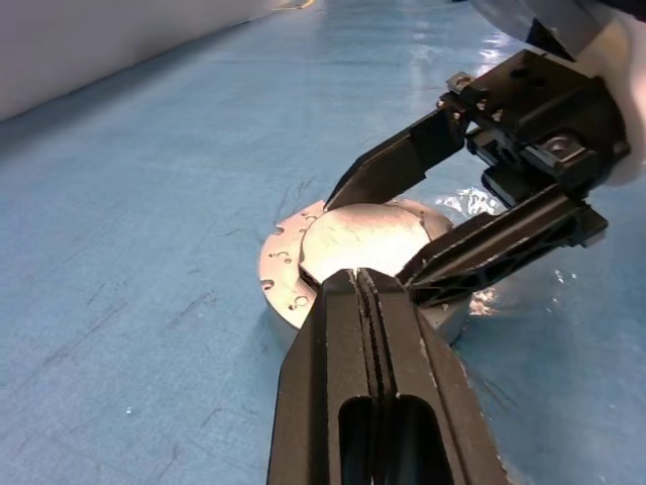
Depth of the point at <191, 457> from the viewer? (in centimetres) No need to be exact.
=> 15 cm.
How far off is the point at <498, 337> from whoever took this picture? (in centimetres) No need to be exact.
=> Roughly 17 cm from the viewpoint.
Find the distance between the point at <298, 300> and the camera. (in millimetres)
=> Approximately 159 mm.
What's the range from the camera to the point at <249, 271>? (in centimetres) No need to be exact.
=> It's roughly 23 cm from the lens.
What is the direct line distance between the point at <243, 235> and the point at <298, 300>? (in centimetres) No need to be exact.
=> roughly 10 cm
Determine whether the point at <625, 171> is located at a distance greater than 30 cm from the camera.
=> no
